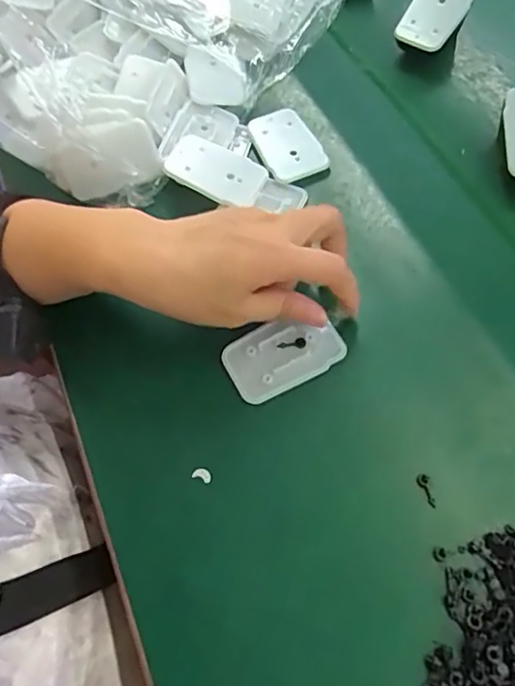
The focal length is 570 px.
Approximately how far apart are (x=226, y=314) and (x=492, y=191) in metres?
0.221

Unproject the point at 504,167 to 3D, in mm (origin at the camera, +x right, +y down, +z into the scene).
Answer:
(172, -122, 385)

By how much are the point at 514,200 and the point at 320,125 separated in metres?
0.155

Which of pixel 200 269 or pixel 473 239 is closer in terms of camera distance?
pixel 200 269

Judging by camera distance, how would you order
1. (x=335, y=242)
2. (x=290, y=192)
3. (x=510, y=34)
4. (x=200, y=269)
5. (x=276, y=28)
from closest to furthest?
(x=200, y=269), (x=335, y=242), (x=290, y=192), (x=276, y=28), (x=510, y=34)

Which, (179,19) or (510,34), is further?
(510,34)

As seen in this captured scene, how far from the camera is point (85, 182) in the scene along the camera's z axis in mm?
401

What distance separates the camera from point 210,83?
0.428 meters

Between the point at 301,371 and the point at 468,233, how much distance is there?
17.4 centimetres

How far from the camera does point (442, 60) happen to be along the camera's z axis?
437 millimetres

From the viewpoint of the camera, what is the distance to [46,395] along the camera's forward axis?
45.2cm

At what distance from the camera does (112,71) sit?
1.413ft

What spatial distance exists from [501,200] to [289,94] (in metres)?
0.188

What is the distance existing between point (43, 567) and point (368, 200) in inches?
11.86

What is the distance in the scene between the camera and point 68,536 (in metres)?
0.345

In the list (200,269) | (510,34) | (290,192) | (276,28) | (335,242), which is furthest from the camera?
(510,34)

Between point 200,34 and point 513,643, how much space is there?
44.4 cm

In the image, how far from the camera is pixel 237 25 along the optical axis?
442 mm

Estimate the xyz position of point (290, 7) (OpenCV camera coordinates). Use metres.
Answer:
(0.027, -0.275, 0.447)

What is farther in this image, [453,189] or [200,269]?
[453,189]

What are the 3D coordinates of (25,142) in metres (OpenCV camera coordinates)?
(-0.166, -0.144, 0.405)

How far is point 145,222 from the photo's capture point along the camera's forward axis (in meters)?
0.312

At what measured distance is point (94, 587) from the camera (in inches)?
13.36
